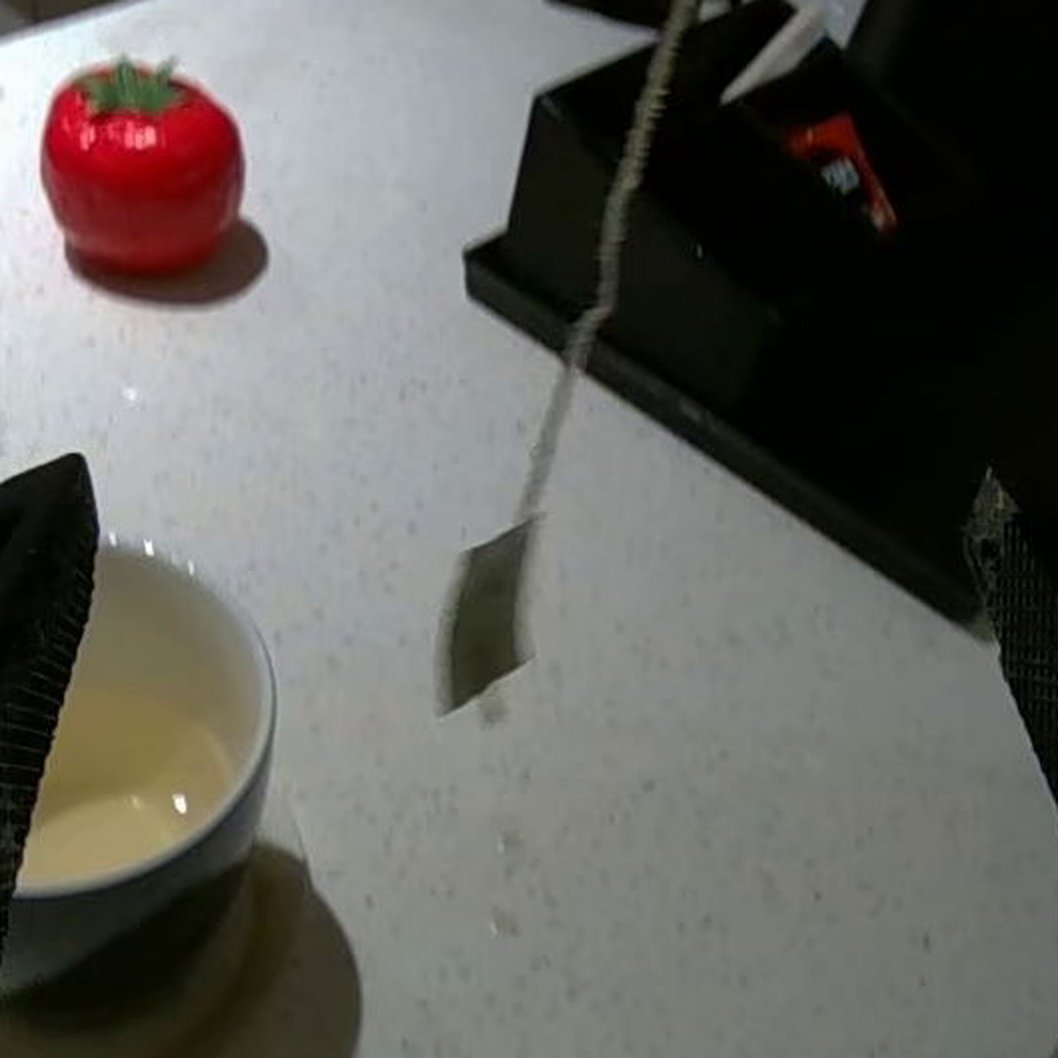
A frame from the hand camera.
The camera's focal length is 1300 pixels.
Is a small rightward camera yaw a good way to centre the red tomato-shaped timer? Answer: No.
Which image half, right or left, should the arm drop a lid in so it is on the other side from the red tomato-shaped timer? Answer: Right.
